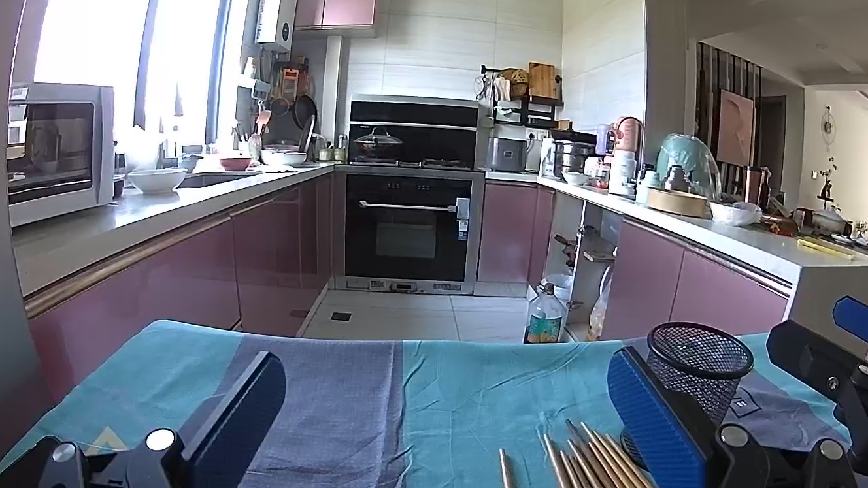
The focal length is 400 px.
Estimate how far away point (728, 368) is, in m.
0.243
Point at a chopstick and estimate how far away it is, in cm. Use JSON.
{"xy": [563, 476], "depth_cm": 23.8}
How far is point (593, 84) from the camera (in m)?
2.237
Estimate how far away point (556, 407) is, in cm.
32.6
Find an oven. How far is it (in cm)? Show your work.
Position in the image: (410, 226)
Edges: (335, 226), (479, 233)
Apparent span = √((479 - 335)² + (233 - 226)²) = 144 px
Real span ≈ 87.5 cm
Depth = focal length × real span / apparent span = 400 × 87.5 / 144 = 243.1 cm
